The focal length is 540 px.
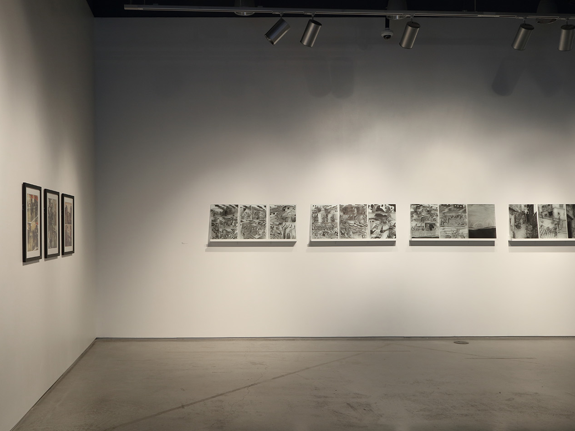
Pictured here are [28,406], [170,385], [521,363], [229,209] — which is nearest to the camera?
[28,406]

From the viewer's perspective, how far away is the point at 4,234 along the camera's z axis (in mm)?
3806

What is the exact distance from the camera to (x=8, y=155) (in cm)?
394

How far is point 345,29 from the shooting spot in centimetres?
795

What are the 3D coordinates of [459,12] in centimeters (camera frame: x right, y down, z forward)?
(204, -243, 675)

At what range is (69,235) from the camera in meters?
5.80

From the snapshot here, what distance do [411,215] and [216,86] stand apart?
3359mm

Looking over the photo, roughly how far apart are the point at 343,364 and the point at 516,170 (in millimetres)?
3987

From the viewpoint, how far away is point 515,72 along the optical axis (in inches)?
322

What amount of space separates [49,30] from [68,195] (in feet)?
5.61

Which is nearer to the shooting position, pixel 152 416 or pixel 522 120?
pixel 152 416

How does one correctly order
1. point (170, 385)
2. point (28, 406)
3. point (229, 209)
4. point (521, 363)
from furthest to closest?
point (229, 209) → point (521, 363) → point (170, 385) → point (28, 406)

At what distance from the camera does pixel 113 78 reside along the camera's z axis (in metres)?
7.54

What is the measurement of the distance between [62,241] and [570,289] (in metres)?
6.95

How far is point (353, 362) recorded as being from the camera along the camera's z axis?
638 cm

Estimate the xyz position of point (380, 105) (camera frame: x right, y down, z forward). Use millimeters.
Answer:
(1318, -1582, 7949)

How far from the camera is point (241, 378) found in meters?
5.58

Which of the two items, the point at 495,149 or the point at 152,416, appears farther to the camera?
the point at 495,149

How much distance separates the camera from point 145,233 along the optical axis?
7.50 meters

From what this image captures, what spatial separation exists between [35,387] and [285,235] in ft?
13.2

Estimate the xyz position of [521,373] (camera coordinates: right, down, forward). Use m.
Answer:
(2.52, 1.71, 6.02)

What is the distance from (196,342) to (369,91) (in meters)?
4.34

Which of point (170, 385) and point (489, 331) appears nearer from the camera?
point (170, 385)
